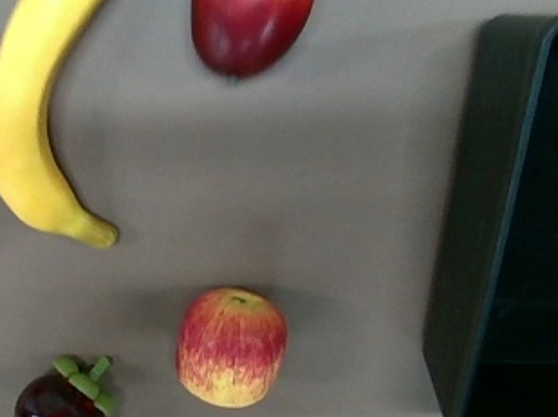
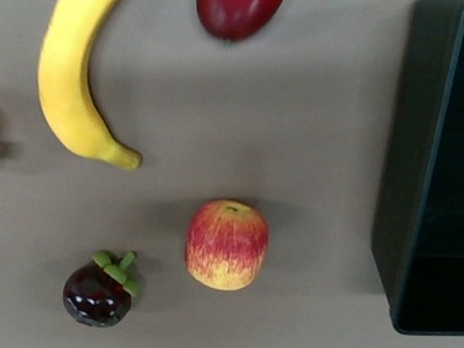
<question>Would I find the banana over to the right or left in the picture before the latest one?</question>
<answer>Left.</answer>
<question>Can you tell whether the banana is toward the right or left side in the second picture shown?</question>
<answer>Left.</answer>
